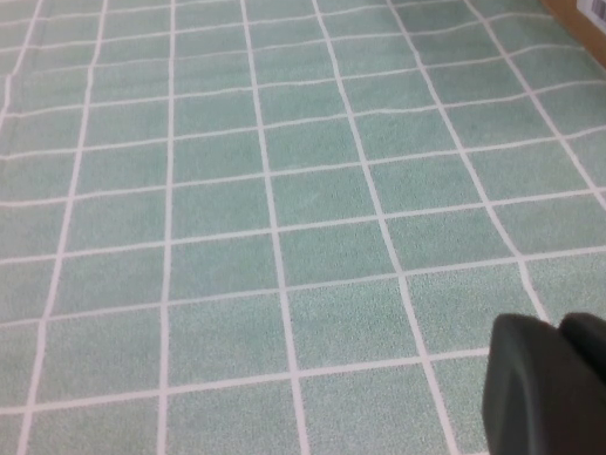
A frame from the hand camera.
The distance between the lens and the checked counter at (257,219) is 31.7 centimeters.
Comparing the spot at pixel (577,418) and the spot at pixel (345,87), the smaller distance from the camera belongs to the spot at pixel (577,418).
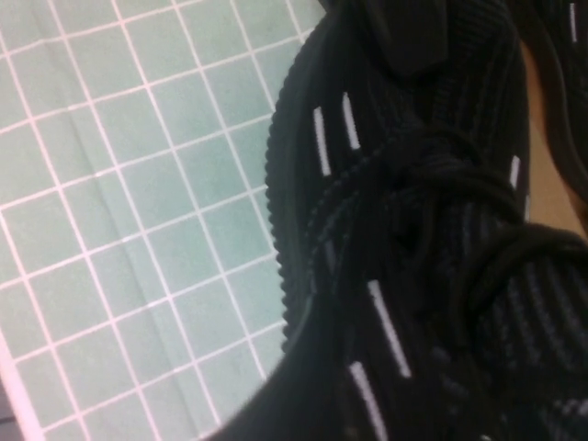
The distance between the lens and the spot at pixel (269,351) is 43.5 centimeters.
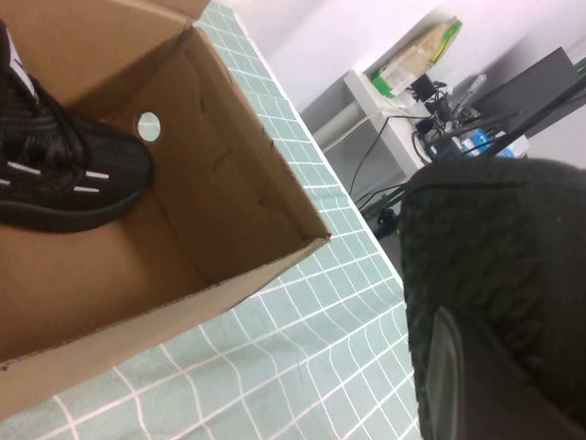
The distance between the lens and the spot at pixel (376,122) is 130.6 centimeters.
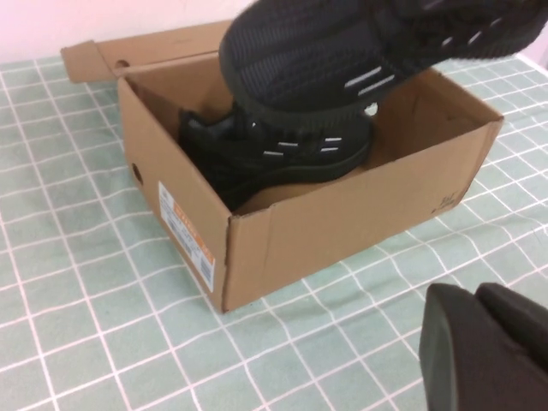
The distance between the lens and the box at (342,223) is 46.6 centimeters.
